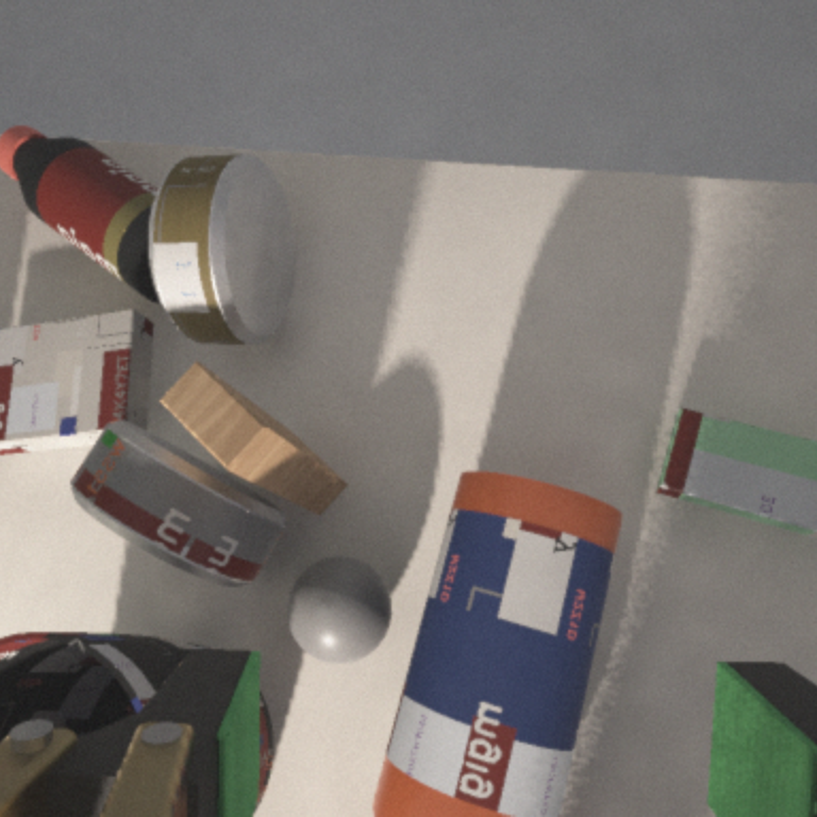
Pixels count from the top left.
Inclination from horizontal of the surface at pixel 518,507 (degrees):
7
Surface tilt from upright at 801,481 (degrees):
90
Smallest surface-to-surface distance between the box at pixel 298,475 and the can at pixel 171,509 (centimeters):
0.6
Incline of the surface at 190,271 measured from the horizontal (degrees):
39
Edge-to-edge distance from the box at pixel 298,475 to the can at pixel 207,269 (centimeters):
3.5
